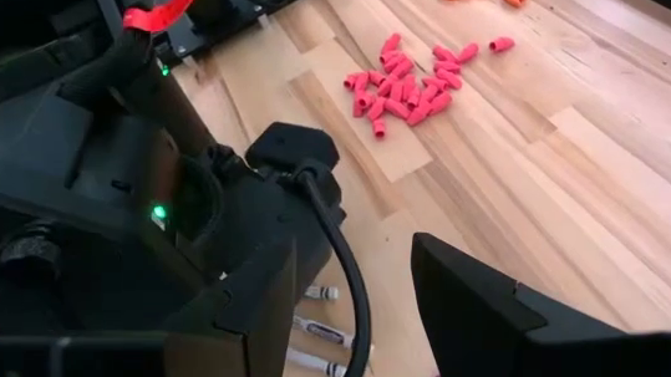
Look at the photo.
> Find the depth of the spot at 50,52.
It's 4.9 inches away.
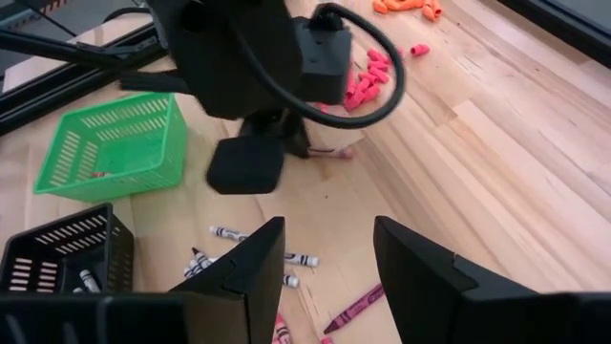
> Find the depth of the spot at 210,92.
It's 5.6 inches away.
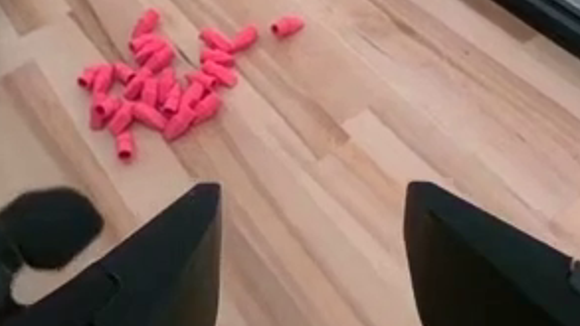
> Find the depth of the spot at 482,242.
It's 3.3 inches away.
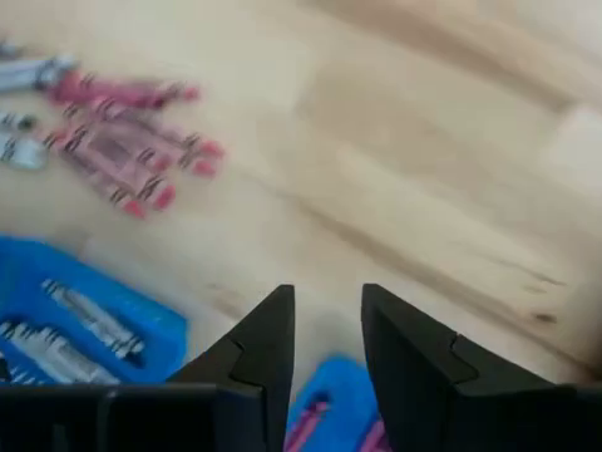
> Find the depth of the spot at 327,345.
It's 10.8 inches away.
